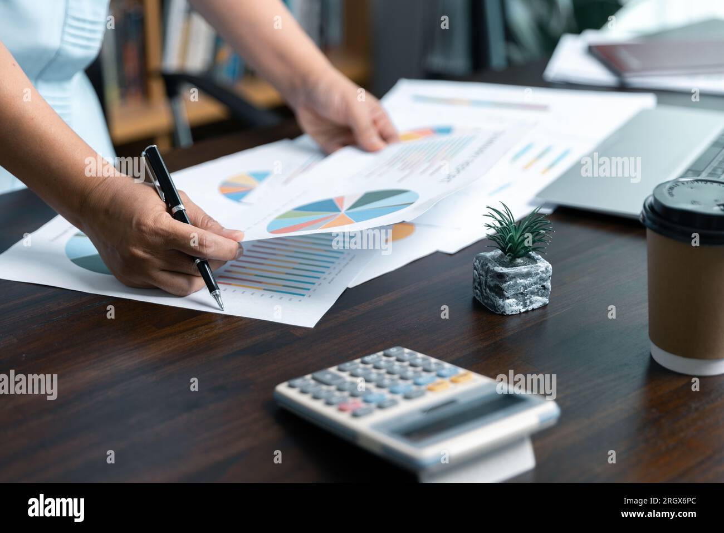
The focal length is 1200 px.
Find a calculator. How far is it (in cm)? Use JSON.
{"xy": [415, 409], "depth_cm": 70.9}
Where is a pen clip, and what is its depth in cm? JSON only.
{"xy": [152, 176], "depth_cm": 92.5}
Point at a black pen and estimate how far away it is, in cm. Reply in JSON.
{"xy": [177, 211], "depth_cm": 89.5}
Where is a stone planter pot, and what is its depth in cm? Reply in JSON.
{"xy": [511, 282], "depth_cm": 84.5}
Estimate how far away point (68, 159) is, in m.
0.923
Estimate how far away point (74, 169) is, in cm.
92.0
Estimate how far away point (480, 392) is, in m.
0.721
